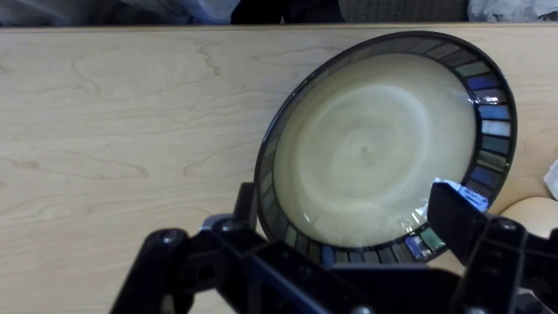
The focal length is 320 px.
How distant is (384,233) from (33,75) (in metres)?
0.303

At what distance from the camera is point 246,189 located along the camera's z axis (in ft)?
0.478

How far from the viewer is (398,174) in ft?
0.977

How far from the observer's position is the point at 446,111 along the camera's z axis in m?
0.272

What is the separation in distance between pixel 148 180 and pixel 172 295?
0.191m

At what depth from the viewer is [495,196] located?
0.870ft

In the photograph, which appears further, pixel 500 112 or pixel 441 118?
pixel 441 118

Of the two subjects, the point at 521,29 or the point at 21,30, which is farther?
the point at 521,29

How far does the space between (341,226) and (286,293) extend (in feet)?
0.730

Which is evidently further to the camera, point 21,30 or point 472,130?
point 472,130

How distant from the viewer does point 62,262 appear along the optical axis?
0.277 m

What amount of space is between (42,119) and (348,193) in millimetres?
247

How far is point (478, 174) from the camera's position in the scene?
0.913 ft

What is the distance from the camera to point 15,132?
0.226 m

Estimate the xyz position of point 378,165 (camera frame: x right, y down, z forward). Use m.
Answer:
(0.088, 0.007, 0.291)

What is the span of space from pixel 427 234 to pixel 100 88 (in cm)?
29.5

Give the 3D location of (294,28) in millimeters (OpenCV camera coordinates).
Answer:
(9, -94, 231)

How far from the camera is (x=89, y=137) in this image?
0.236 meters

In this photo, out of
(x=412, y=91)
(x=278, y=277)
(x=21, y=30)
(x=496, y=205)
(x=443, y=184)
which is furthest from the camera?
(x=496, y=205)

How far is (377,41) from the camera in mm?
188

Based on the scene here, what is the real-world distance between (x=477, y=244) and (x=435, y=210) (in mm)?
58

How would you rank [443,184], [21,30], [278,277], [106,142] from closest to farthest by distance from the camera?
[278,277] < [443,184] < [21,30] < [106,142]

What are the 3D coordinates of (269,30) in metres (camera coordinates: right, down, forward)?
(-0.009, -0.091, 0.228)
